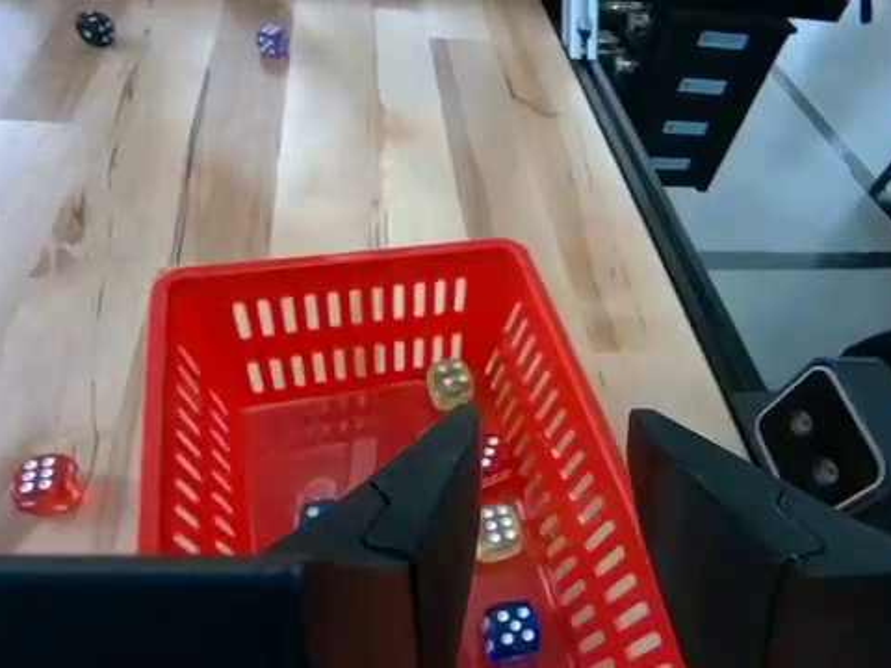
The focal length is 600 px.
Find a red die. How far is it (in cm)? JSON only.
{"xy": [47, 485], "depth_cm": 17.4}
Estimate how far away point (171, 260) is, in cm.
25.1
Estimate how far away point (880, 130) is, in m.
2.320
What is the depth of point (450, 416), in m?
0.103
